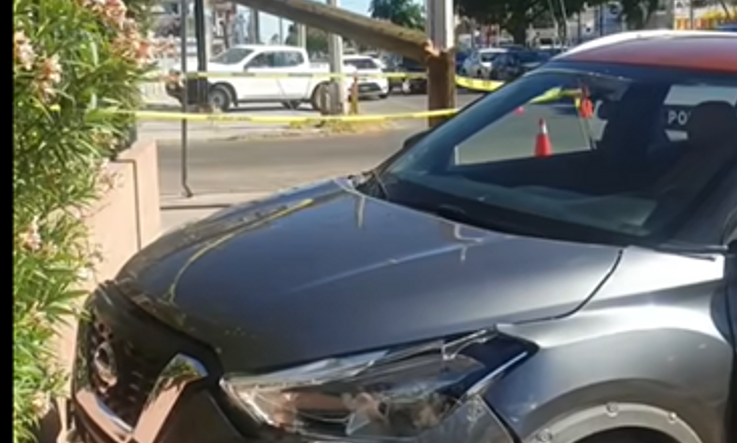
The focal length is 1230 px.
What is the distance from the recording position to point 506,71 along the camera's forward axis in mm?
33954

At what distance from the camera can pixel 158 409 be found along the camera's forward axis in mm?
2990

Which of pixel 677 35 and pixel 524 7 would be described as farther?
pixel 524 7

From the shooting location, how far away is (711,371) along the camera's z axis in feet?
10.1

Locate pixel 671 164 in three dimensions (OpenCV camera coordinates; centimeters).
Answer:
(93, -18, 376)

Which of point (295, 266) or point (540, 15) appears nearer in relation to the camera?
point (295, 266)

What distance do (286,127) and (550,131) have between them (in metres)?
20.2

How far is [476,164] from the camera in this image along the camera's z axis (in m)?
4.26

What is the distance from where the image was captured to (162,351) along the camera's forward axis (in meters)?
3.09

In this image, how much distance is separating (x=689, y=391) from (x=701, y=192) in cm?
70

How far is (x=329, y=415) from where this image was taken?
2.77 meters

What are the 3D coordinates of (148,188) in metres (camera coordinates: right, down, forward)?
(-1.26, -0.19, 7.12)

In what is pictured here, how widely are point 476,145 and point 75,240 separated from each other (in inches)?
59.2

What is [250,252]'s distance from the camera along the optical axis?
11.5 feet

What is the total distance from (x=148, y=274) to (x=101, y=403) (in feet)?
1.35

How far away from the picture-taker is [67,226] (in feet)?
11.6

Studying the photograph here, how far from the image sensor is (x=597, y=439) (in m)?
2.94

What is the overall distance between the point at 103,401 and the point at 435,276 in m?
0.97

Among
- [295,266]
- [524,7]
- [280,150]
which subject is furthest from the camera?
[524,7]

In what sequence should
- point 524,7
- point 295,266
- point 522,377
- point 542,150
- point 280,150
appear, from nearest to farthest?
point 522,377 < point 295,266 < point 542,150 < point 280,150 < point 524,7

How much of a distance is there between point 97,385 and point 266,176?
1214 centimetres

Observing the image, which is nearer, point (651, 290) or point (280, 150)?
point (651, 290)

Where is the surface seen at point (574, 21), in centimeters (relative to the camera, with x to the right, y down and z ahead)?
(404, -392, 2416)
